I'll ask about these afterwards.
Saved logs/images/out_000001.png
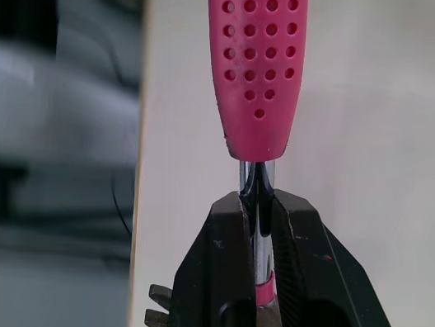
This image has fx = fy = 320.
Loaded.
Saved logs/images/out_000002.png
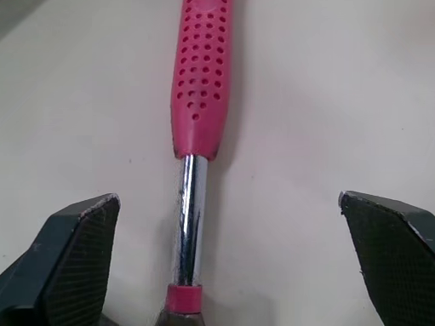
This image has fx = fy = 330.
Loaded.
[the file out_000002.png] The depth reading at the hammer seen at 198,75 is 5 inches.
